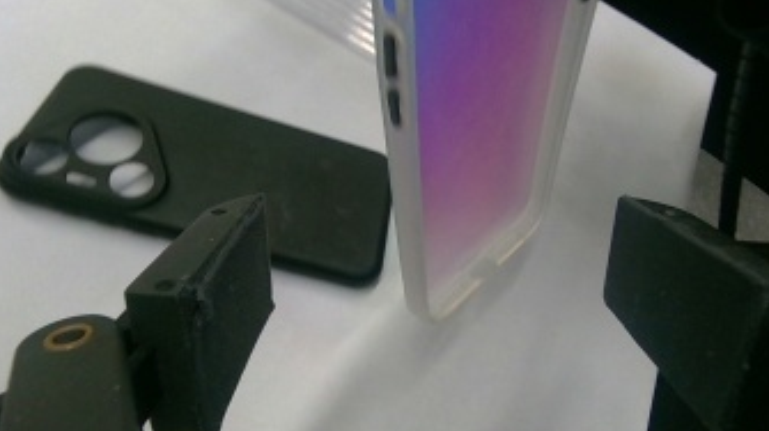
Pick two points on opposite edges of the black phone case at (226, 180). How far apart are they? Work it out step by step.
Actual span: about 16.2 cm
Edges: (28, 124), (385, 226)
Apparent span = sqrt((385 - 28)^2 + (226 - 124)^2) = 371 px
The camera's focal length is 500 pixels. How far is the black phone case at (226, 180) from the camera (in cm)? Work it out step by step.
Distance from the camera = focal length * actual span / apparent span = 500 * 16.2 / 371 = 21.8 cm
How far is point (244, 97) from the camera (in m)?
0.267
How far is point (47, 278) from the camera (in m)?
0.191
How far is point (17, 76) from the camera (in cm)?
23.3
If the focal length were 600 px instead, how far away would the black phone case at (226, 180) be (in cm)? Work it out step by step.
Distance from the camera = focal length * actual span / apparent span = 600 * 16.2 / 371 = 26.2 cm
